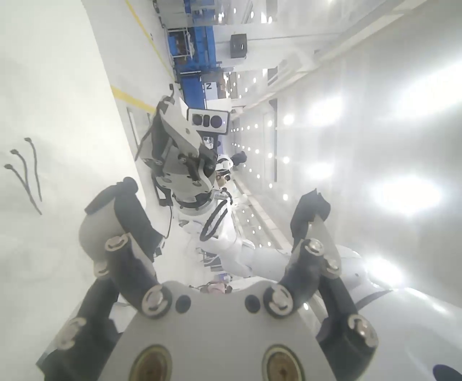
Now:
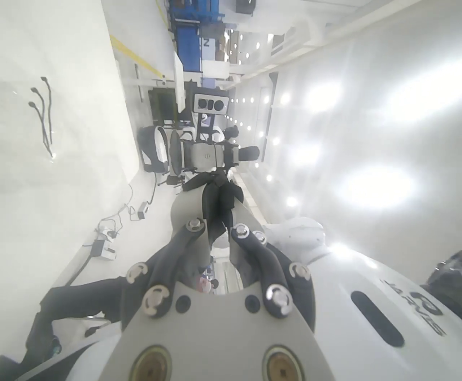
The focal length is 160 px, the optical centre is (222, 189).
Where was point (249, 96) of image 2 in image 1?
[253, 123]
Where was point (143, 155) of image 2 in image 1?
[158, 191]
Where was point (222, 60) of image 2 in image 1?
[224, 97]
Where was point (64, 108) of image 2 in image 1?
[52, 164]
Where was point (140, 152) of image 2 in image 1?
[155, 189]
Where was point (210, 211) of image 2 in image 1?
hidden
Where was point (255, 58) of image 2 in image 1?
[254, 90]
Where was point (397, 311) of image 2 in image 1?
out of view
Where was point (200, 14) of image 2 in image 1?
[201, 65]
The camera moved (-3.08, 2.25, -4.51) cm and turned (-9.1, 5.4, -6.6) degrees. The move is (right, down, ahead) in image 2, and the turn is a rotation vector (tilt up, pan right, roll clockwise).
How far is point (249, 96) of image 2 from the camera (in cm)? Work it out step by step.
In image 1: (253, 123)
Lens distortion: small
Without the rotation = (253, 123) rotated by (9.1, -5.4, 6.6) degrees = (249, 96)
Disparity in x = 249 − 249 = 0 px, too small to triangulate
Estimated depth ≈ 642.3 cm
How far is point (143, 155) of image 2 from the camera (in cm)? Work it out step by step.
In image 1: (158, 191)
Lens distortion: small
Without the rotation = (158, 191) rotated by (9.1, -5.4, 6.6) degrees = (140, 156)
Disparity in x = 140 − 143 = -3 px, too small to triangulate
Estimated depth ≈ 237.3 cm
